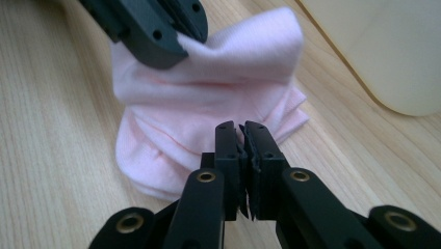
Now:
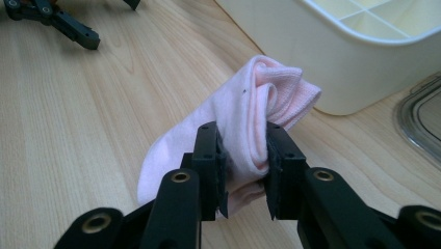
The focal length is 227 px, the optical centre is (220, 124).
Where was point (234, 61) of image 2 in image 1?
hidden
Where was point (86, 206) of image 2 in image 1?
[60, 212]
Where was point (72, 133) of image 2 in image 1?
[40, 96]
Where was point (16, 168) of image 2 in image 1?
out of view
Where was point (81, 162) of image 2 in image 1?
[54, 142]
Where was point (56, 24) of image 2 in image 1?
moved
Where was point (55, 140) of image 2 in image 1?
[12, 104]
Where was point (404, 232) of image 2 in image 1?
on the gripper
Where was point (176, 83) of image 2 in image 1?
hidden
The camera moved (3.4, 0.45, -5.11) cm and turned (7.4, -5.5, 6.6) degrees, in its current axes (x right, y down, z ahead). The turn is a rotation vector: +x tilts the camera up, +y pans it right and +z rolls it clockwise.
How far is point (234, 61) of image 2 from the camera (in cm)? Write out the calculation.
Match in image 1: hidden, so can't triangulate
Estimated depth ≈ 22.2 cm
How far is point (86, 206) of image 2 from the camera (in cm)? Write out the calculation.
Match in image 1: (60, 212)
Lens distortion: small
With the camera's turn undone = (60, 212) rotated by (-7.4, 5.5, -6.6) degrees = (94, 258)
Disparity in y = 258 − 206 = 52 px
Pixels from centre = 258 − 124 = 134 px
Depth = (focal length × move down − pixels from centre × move ahead) / disparity = (227 × 0.45 − 134 × (-5.11)) / 52 = (102.15 − (-684.74)) / 52 = 786.89 / 52 = 15.1 cm
